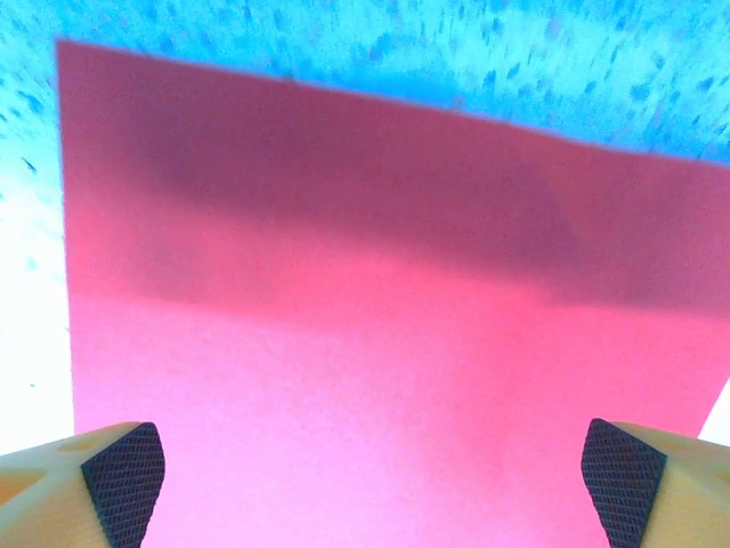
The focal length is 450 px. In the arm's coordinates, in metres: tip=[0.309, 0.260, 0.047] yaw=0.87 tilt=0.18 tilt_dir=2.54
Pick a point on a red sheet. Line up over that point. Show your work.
Red sheet: at (371, 311)
Where the gripper would land: (374, 363)
Offset right in the picture: about -0.001 m
Offset up in the picture: about 0.016 m
Picture right, in the arm's axes = (cos(yaw), sin(yaw)) = (cos(0.87), sin(0.87)) = (0.645, 0.764)
Picture up, in the arm's axes = (-sin(yaw), cos(yaw)) = (-0.764, 0.645)
Move = offset right * picture right + offset up * picture up = -0.001 * (0.645, 0.764) + 0.016 * (-0.764, 0.645) = (-0.013, 0.010) m
New position = tip + move = (0.309, 0.260) + (-0.013, 0.010) = (0.296, 0.270) m
Distance to move = sqrt((-0.013)^2 + 0.010^2) = 0.016 m
Lined up already (within 0.02 m)? 0.016 < 0.02, so yes
